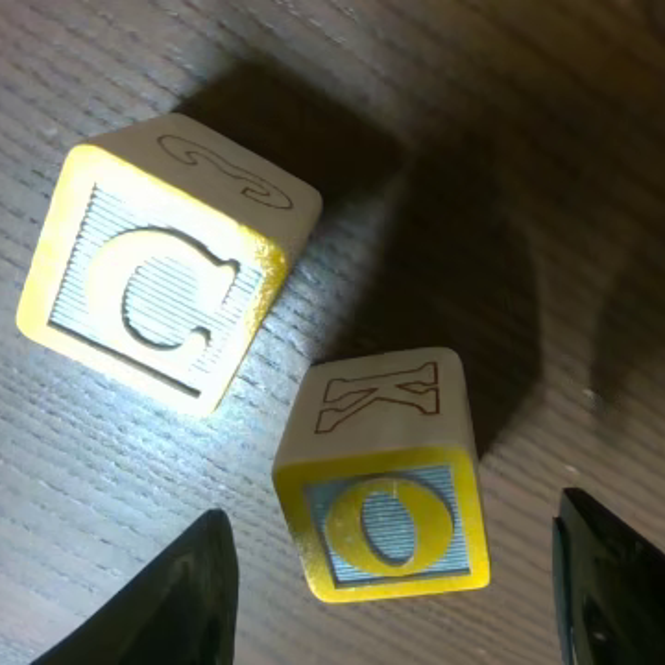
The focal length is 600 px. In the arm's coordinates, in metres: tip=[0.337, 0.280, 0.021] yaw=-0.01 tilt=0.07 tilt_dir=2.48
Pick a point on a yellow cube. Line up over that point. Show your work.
Yellow cube: at (181, 220)
Spot straight below the gripper: (377, 549)
Offset right in the image ≈ -0.024 m
Offset up in the image ≈ 0.053 m
Image right, in the arm's axes = (cos(yaw), sin(yaw)) = (cos(-0.01), sin(-0.01)) = (1.000, -0.010)
Image up, in the arm's axes = (-sin(yaw), cos(yaw)) = (0.010, 1.000)
Move = offset right · image right + offset up · image up = -0.024 · (1.000, -0.010) + 0.053 · (0.010, 1.000) = (-0.023, 0.053) m
Target = tip + move = (0.337, 0.280) + (-0.023, 0.053) = (0.314, 0.333) m
Length of the move = √((-0.023)² + 0.053²) = 0.058 m
Already lined up (within 0.02 m)? 0.058 ≥ 0.02, so no
